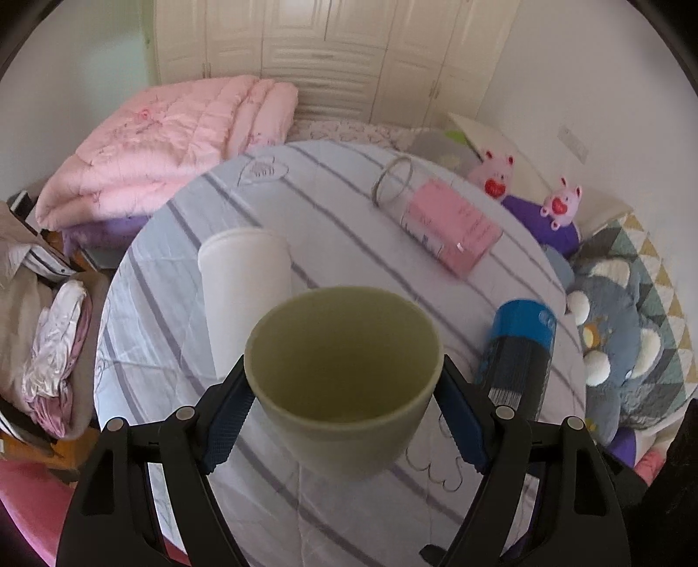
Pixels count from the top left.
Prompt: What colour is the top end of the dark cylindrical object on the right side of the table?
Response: The top end is blue.

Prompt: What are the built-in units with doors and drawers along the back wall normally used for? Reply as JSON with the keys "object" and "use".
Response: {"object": "cabinets", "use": "storing clothes and household items"}

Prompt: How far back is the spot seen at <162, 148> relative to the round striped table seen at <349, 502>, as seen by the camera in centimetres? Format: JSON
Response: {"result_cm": 43.2}

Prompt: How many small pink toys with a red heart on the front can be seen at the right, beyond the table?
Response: Two

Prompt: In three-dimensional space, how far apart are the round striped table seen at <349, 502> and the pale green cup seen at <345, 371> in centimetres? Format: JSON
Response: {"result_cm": 10.2}

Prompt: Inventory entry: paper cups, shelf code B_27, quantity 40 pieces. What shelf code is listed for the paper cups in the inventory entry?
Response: B_27

